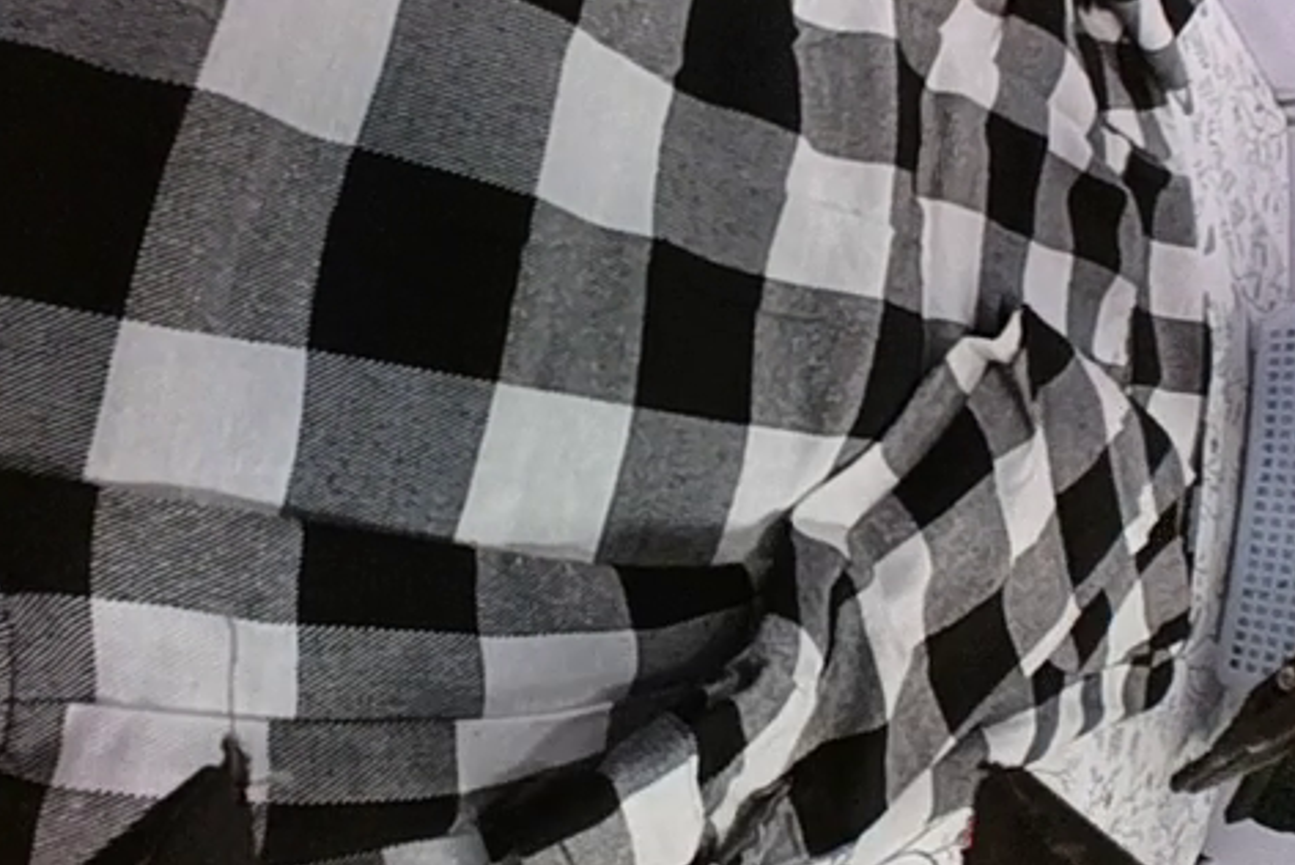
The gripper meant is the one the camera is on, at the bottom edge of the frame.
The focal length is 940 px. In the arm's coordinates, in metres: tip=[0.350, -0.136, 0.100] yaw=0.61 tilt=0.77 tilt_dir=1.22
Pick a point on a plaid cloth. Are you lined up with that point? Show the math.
Plaid cloth: pixel (497, 133)
Spot straight below the gripper: (322, 626)
Offset right in the image ≈ 0.044 m
Offset up in the image ≈ 0.094 m
Image right, in the arm's axes = (cos(yaw), sin(yaw)) = (cos(0.61), sin(0.61)) = (0.820, 0.573)
Image up, in the arm's axes = (-sin(yaw), cos(yaw)) = (-0.573, 0.820)
Move = offset right * image right + offset up * image up = 0.044 * (0.820, 0.573) + 0.094 * (-0.573, 0.820) = (-0.018, 0.102) m
Target = tip + move = (0.350, -0.136) + (-0.018, 0.102) = (0.332, -0.034) m
Length of the move = sqrt((-0.018)^2 + 0.102^2) = 0.104 m
Lined up (within 0.02 m)? 0.104 >= 0.02, so no
